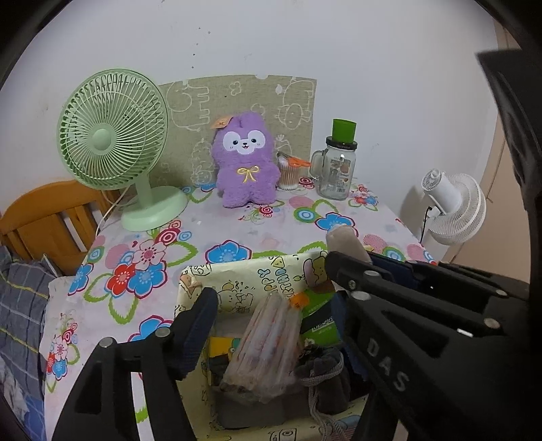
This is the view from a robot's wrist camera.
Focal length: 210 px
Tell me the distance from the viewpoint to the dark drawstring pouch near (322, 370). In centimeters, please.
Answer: about 12.4 cm
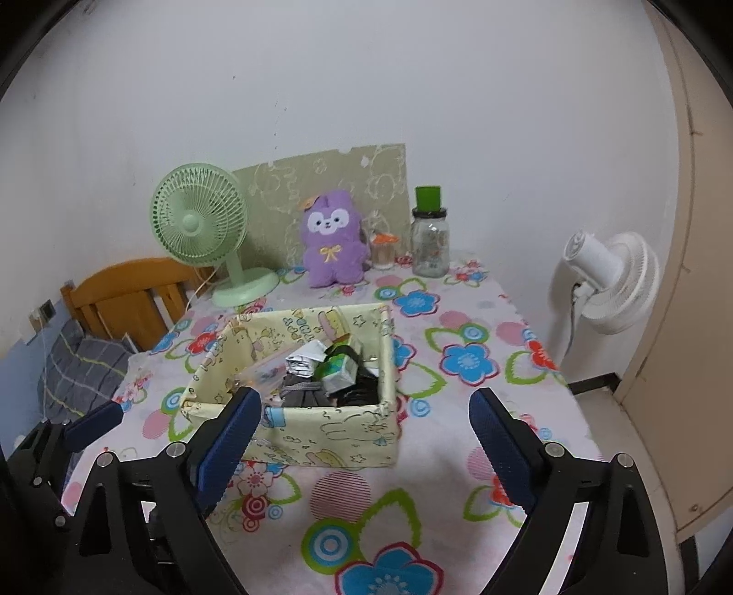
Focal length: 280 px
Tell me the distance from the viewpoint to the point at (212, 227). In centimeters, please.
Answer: about 45.0 cm
